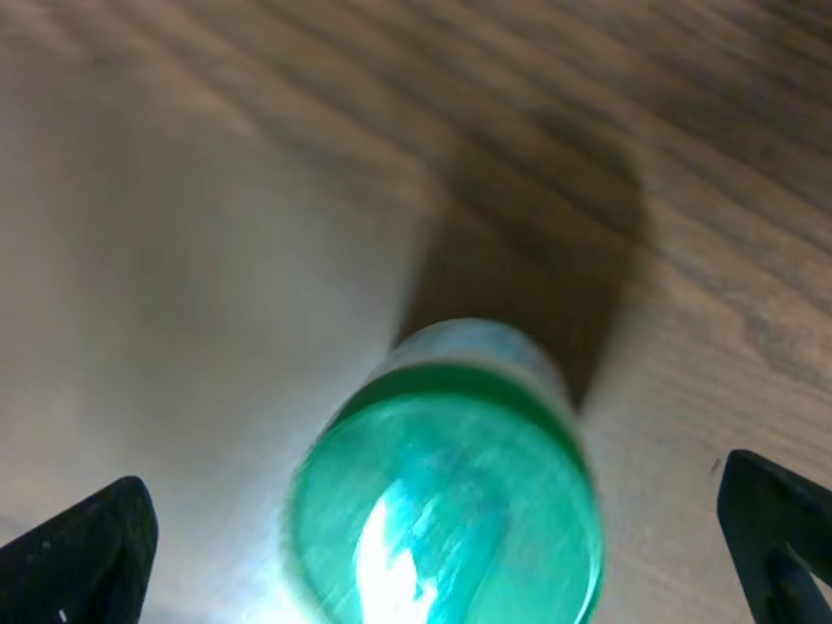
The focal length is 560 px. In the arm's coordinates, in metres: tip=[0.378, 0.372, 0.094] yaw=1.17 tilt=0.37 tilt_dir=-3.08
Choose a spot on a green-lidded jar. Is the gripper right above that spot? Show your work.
Green-lidded jar: at (444, 527)
Going straight down, the gripper lands at: (435, 478)
Gap right in the picture ~ 0.002 m
Gap up in the picture ~ -0.011 m
Picture right, in the arm's axes = (cos(yaw), sin(yaw)) = (cos(1.17), sin(1.17)) = (0.390, 0.921)
Picture up, in the arm's axes = (-sin(yaw), cos(yaw)) = (-0.921, 0.390)
Move = gap right * picture right + gap up * picture up = 0.002 * (0.390, 0.921) + (-0.011) * (-0.921, 0.390) = (0.011, -0.002) m
Goal = tip + move = (0.378, 0.372) + (0.011, -0.002) = (0.389, 0.370) m
Length of the move = sqrt(0.011**2 + (-0.002)**2) = 0.011 m
Lined up (within 0.02 m)? 0.011 < 0.02, so yes
